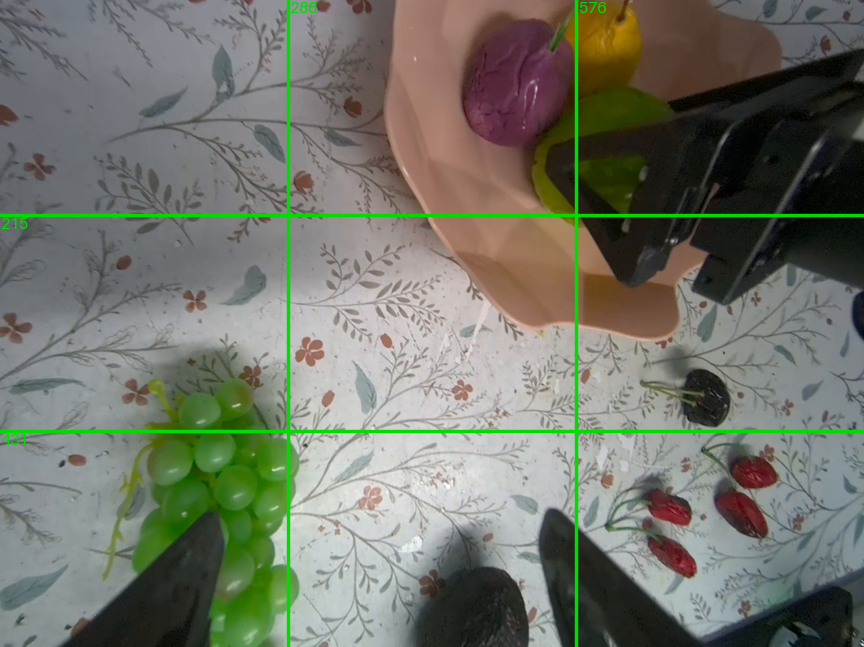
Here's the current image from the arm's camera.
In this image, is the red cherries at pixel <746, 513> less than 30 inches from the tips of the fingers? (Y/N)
Y

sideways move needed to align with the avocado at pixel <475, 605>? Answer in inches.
About 2.3 inches right, I think.

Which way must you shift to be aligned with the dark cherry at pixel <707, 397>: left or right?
Easy: right.

